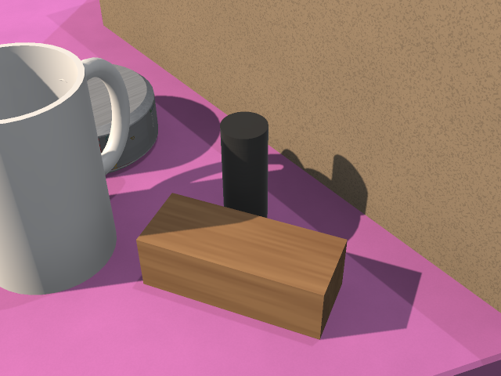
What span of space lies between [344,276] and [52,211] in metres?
0.147

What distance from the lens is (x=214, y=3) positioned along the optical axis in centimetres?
40.7

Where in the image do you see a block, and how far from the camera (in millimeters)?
(243,263), 301 millimeters

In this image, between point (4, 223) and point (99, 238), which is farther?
point (99, 238)

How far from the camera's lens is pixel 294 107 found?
0.384 metres

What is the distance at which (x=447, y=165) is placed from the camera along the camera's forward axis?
30.6cm

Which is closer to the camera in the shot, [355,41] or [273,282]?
[273,282]

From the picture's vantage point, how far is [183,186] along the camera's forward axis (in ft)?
1.287

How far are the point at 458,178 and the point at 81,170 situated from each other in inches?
6.82

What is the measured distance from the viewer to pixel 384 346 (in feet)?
0.994

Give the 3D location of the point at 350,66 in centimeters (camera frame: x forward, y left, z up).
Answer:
(33.1, -5.0, 6.1)

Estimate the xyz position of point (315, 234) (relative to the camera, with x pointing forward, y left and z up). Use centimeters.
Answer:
(31.5, -3.1, -2.2)

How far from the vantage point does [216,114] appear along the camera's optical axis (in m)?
0.451

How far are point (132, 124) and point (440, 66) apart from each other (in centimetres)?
18.5

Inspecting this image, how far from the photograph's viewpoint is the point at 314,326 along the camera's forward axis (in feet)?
0.989

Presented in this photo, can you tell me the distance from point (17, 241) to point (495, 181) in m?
0.217

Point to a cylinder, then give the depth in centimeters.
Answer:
[245,162], 33.1 centimeters

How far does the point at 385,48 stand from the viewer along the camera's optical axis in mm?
306

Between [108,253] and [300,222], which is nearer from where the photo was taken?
[108,253]
